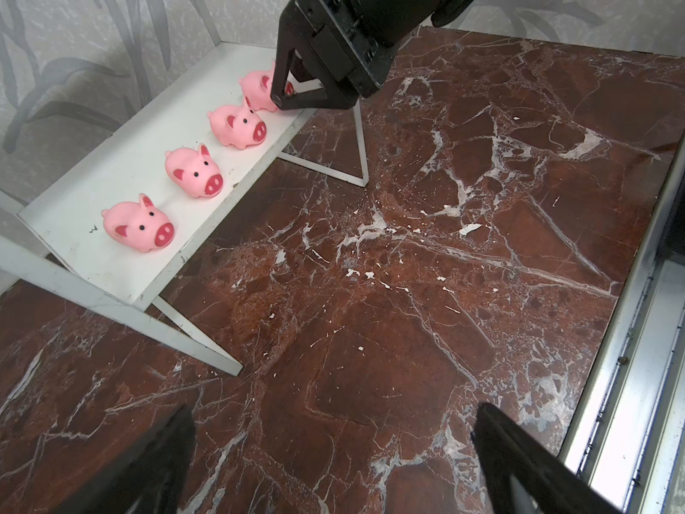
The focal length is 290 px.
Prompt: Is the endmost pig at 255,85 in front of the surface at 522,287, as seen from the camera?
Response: yes

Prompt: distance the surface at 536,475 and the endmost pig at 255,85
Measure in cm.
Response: approximately 28.7 cm

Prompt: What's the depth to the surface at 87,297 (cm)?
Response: approximately 16.0 cm

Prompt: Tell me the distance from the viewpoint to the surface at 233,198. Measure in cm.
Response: approximately 22.7 cm

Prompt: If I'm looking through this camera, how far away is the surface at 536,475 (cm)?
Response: approximately 6.6 cm

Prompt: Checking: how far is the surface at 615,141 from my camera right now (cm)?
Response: approximately 38.0 cm

